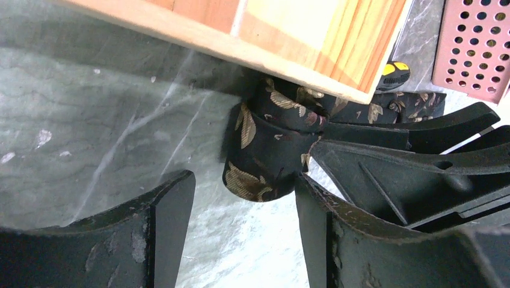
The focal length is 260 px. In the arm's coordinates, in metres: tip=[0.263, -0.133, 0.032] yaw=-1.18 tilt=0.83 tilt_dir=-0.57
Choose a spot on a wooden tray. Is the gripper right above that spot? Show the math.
Wooden tray: at (317, 43)
Going straight down, the gripper lands at: (243, 175)
Gap right in the image ≈ 0.080 m
Gap up in the image ≈ 0.068 m
Image right, in the arm's axes = (cos(yaw), sin(yaw)) = (cos(-1.18), sin(-1.18)) = (0.381, -0.925)
Image up, in the arm's axes = (-sin(yaw), cos(yaw)) = (0.925, 0.381)
Move = gap right × image right + gap up × image up = 0.080 × (0.381, -0.925) + 0.068 × (0.925, 0.381) = (0.093, -0.048) m
New position = tip + move = (0.263, -0.133) + (0.093, -0.048) = (0.356, -0.181) m
Length of the move = √(0.093² + (-0.048)²) = 0.105 m
Lined up (within 0.02 m)? 0.105 ≥ 0.02, so no
